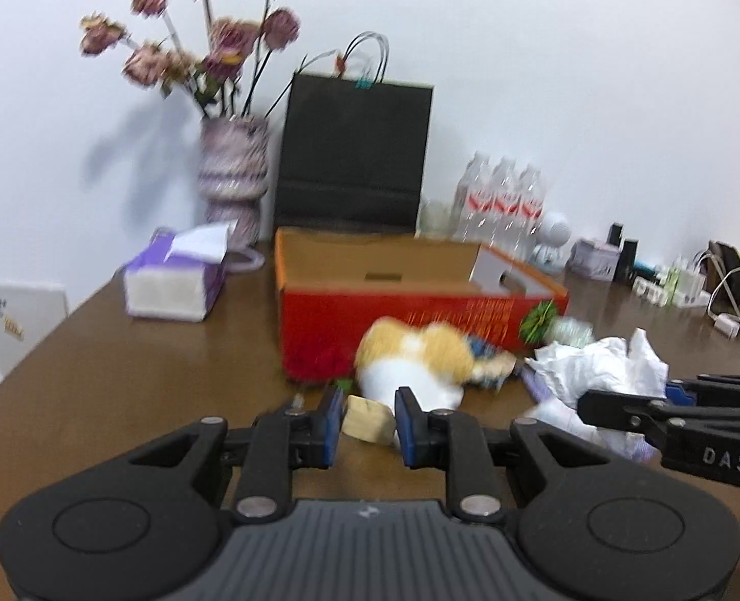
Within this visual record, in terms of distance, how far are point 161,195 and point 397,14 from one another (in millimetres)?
617

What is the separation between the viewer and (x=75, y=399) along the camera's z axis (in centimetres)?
24.5

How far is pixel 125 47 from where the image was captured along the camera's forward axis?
563 millimetres

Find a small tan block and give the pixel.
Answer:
(366,418)

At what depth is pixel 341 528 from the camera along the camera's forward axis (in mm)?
54

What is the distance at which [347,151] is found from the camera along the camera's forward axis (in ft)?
2.047

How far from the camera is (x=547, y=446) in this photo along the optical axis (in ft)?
0.282

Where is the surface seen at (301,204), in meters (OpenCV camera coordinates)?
(-0.120, -0.166, 0.645)

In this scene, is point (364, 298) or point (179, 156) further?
point (179, 156)

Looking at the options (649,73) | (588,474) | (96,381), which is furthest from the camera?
(649,73)

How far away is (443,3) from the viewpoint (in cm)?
60.7

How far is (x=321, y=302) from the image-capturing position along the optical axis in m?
0.337

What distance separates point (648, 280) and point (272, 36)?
0.994 meters

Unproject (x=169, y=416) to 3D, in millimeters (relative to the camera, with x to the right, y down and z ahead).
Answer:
(-155, 90, 258)

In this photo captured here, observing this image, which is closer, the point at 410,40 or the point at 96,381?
the point at 96,381

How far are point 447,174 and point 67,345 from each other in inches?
28.76

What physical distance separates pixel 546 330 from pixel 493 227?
401 mm

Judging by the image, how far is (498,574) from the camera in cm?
4.2
